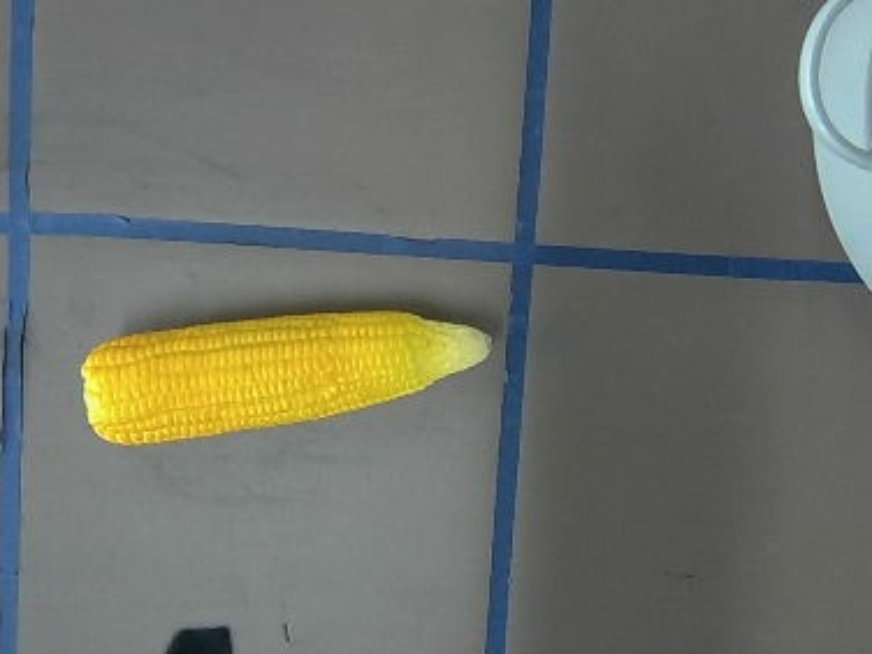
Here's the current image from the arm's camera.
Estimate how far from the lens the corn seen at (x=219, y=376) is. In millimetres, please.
469mm
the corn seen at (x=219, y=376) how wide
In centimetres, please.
4.6cm
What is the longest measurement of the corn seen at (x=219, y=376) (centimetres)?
18.1cm
